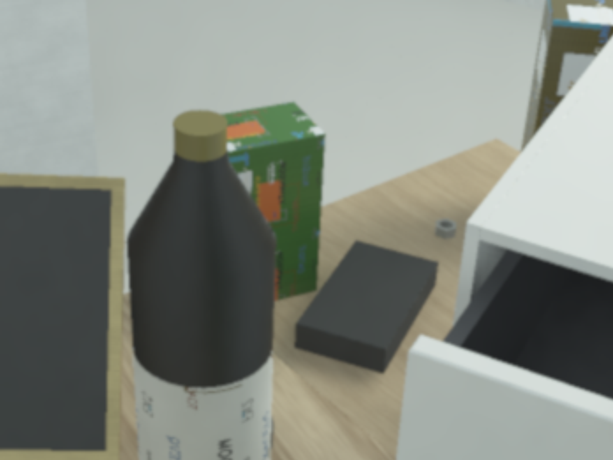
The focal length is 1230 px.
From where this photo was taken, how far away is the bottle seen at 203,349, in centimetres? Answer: roughly 72.2cm
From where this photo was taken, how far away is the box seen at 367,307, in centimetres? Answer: roughly 102.7cm
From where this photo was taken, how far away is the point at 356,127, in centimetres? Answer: roughly 292.7cm
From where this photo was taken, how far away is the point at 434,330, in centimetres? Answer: roughly 104.8cm
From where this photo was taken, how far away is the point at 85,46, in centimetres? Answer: roughly 237.8cm
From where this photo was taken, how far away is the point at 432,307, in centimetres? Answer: roughly 107.5cm
